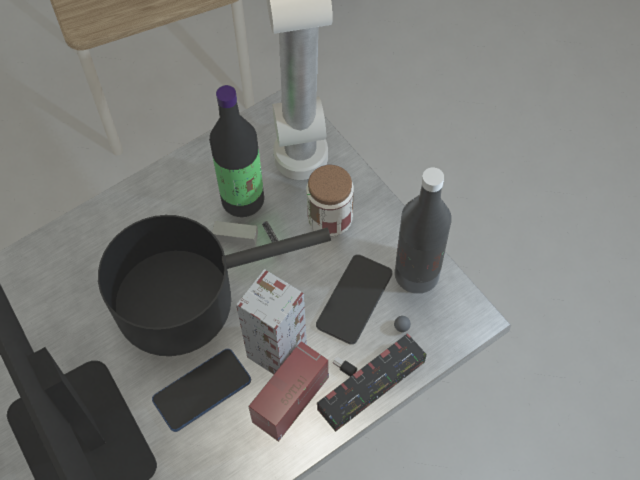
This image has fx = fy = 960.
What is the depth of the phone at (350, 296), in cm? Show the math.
Physical span ≈ 7.2 cm
Opposite edges: (335, 288), (373, 309)
Span in pixels = √((373 - 335)² + (309 - 288)²) = 43 px
Depth = focal length × physical span / span in pixels = 960 × 7.2 / 43 = 160.7 cm
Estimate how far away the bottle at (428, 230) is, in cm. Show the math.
Physical span ≈ 7.3 cm
Opposite edges: (400, 225), (448, 235)
Span in pixels = √((448 - 400)² + (235 - 225)²) = 49 px
Depth = focal length × physical span / span in pixels = 960 × 7.3 / 49 = 143.0 cm
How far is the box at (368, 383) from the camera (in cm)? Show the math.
Physical span ≈ 18.9 cm
Opposite edges: (324, 418), (418, 345)
Span in pixels = √((418 - 324)² + (418 - 345)²) = 119 px
Depth = focal length × physical span / span in pixels = 960 × 18.9 / 119 = 152.5 cm
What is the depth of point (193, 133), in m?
2.626
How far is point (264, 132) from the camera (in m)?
1.761
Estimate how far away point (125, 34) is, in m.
2.220
